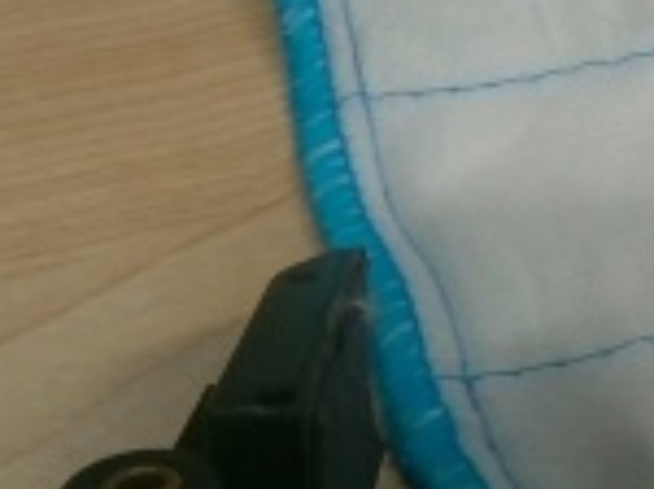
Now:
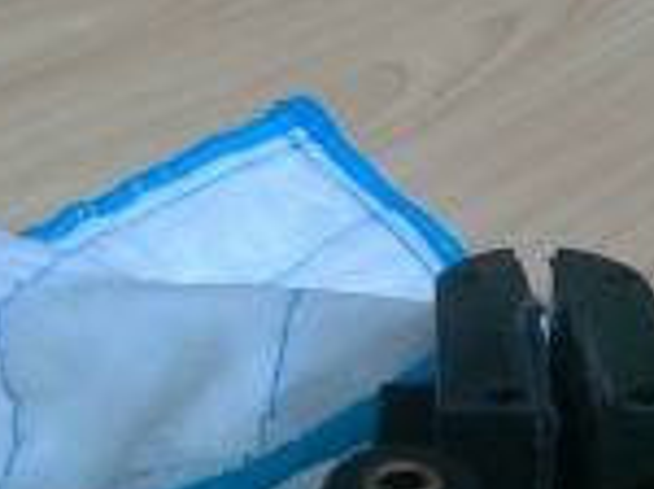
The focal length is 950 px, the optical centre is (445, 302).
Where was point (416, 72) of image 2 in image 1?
out of view
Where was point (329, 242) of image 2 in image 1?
out of view
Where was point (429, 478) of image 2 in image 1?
on the gripper
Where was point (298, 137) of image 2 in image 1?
out of view
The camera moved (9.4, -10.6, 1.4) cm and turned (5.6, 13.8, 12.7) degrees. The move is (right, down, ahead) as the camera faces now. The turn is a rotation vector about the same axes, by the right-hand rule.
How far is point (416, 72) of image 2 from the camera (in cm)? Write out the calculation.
In image 1: out of view, so can't triangulate
Depth by eye ≈ 28.3 cm
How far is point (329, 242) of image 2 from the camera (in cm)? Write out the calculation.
In image 1: out of view, so can't triangulate
Depth by eye ≈ 23.3 cm
